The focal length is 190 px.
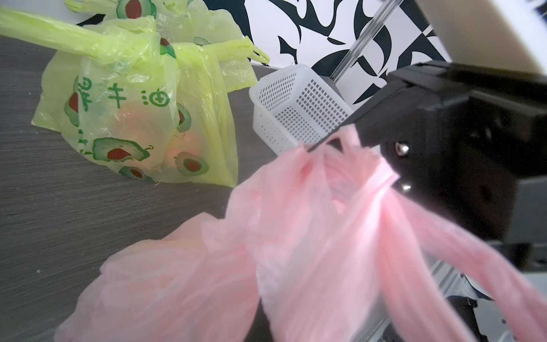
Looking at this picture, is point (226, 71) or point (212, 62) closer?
point (212, 62)

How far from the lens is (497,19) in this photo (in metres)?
0.064

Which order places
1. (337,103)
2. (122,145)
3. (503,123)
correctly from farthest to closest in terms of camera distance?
1. (337,103)
2. (122,145)
3. (503,123)

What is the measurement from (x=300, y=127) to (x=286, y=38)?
0.298m

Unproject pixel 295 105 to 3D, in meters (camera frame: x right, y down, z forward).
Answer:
(0.051, -0.170, 0.590)

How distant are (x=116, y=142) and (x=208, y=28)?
0.206 meters

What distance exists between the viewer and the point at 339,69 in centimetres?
83.7

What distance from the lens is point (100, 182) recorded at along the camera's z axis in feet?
0.944

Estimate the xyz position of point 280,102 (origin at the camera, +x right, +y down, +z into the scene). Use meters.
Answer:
(0.005, -0.167, 0.548)

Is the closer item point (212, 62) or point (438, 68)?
point (438, 68)

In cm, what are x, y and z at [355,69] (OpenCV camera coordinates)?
(32.1, -37.2, 79.7)

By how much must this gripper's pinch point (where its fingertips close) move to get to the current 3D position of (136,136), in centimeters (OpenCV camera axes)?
(-16.1, -8.0, 12.1)

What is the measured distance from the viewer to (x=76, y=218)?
257mm

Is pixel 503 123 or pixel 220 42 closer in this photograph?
pixel 503 123

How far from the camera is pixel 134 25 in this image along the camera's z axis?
0.186 meters

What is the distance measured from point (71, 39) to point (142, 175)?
0.638 feet

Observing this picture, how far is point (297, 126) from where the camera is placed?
562 millimetres

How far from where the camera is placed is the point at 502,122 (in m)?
0.066

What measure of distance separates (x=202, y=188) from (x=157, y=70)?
210 millimetres

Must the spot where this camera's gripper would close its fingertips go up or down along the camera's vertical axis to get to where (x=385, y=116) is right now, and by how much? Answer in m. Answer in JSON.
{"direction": "up", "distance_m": 0.070}

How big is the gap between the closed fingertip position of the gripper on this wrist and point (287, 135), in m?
0.297

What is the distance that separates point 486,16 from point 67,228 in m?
0.413

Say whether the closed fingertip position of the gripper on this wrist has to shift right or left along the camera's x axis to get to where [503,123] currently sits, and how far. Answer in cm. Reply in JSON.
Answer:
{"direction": "right", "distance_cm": 7.7}

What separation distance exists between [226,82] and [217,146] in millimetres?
103

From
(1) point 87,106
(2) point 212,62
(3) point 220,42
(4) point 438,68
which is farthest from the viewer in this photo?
(3) point 220,42

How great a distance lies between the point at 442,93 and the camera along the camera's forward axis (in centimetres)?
7.5

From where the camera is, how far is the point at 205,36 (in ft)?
0.959
